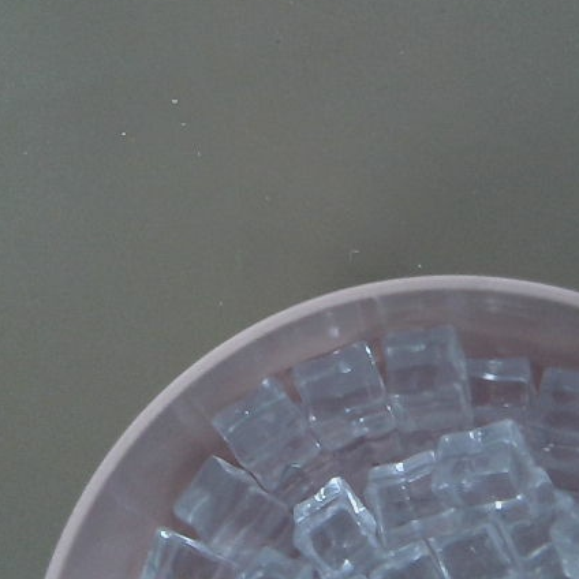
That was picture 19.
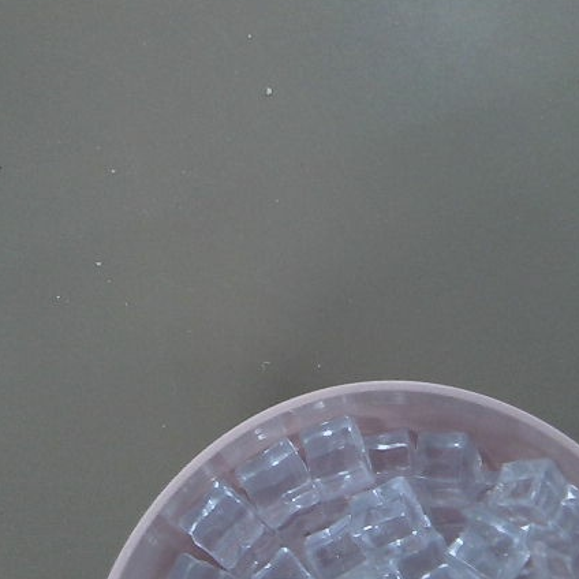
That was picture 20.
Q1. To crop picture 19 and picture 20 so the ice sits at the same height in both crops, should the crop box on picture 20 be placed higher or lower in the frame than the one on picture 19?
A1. lower

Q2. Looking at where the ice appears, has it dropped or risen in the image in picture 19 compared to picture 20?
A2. risen

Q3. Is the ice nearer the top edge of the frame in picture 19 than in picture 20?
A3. yes

